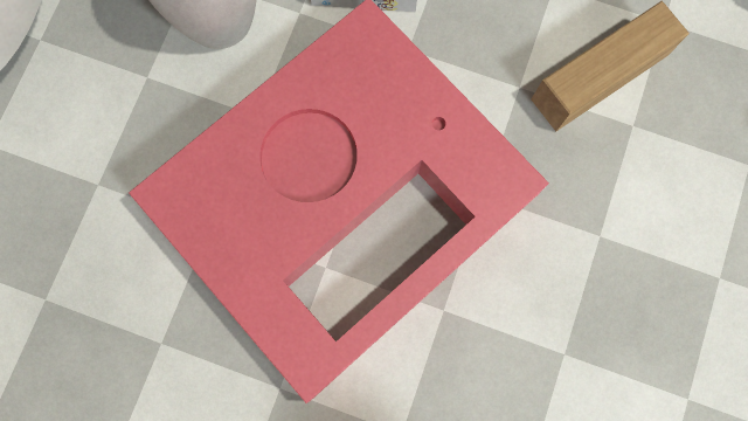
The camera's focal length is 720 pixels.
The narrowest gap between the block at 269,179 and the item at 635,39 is 2.8 cm.
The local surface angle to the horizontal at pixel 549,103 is 90 degrees.
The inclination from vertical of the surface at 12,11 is 18 degrees.
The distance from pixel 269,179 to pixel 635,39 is 17.9 cm.
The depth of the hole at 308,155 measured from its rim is 0.5 cm.
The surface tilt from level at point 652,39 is 0 degrees.
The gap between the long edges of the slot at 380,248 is 3.5 cm.
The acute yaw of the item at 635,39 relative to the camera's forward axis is 54 degrees.
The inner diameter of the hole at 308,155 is 4.3 cm.
